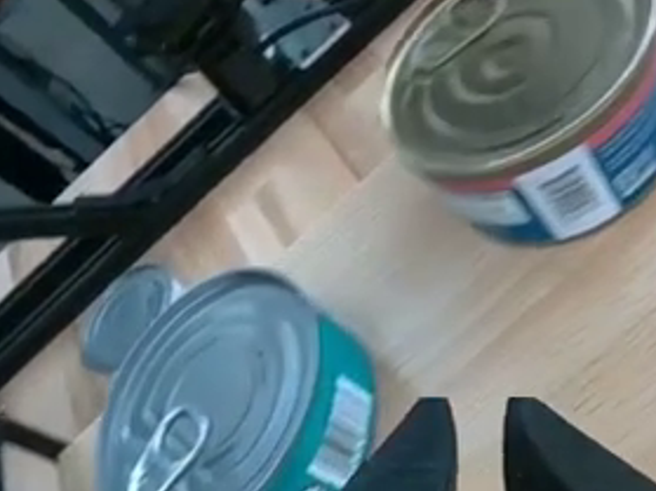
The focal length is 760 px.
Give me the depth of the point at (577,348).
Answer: 19.6 centimeters
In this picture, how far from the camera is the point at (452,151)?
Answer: 20.9 centimeters
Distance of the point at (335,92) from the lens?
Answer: 61.0 centimeters
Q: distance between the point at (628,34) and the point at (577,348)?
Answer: 8.1 centimeters
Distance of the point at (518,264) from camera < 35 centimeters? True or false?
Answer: true
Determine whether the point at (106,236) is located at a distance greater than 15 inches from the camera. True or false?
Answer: true
